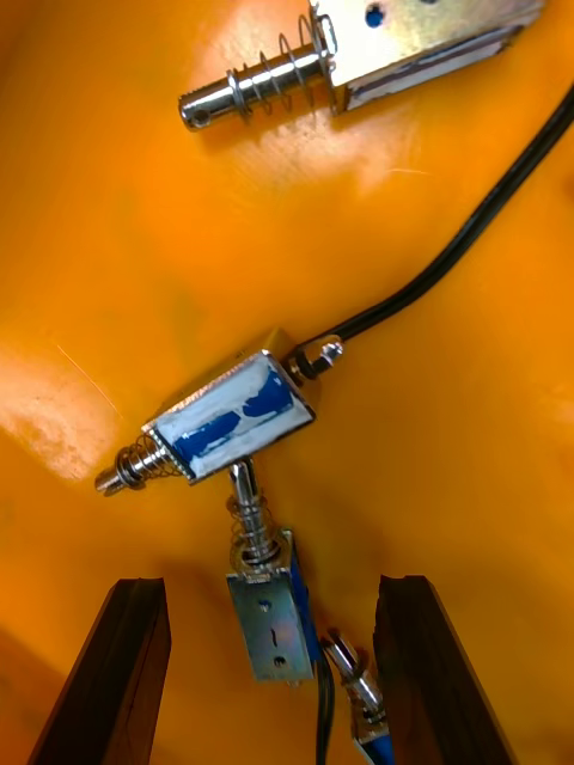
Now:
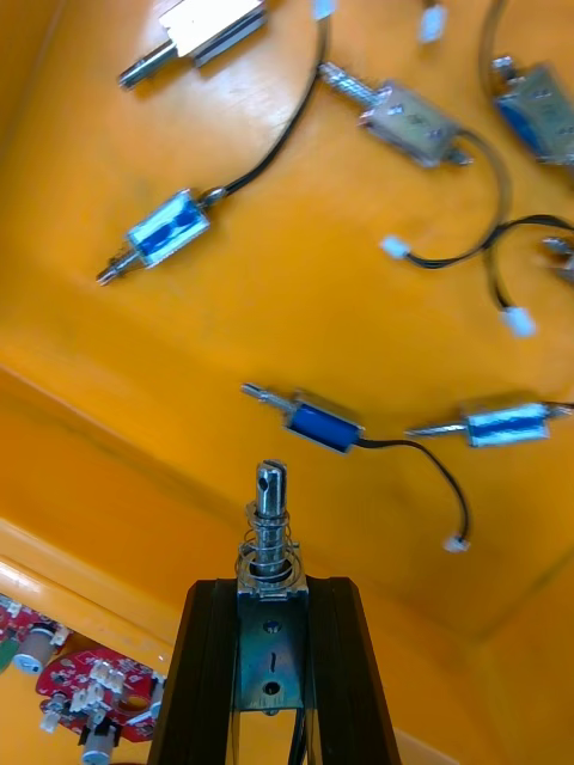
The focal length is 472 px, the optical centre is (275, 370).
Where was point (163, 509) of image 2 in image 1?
out of view
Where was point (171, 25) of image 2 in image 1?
[323, 15]
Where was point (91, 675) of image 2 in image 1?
out of view
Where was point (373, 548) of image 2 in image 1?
out of view
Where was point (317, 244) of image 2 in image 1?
[481, 465]
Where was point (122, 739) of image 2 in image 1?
out of view
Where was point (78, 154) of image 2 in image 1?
[72, 224]
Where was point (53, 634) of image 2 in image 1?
out of view
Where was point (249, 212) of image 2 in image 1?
[371, 387]
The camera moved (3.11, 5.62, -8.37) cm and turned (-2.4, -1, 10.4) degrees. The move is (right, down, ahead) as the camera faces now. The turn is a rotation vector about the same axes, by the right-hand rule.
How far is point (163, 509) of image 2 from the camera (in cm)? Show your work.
Match in image 1: out of view, so can't triangulate
Depth: about 19.8 cm
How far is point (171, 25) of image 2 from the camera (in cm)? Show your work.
Match in image 1: (323, 15)
Lens distortion: too large to triangulate
Depth: about 14.5 cm
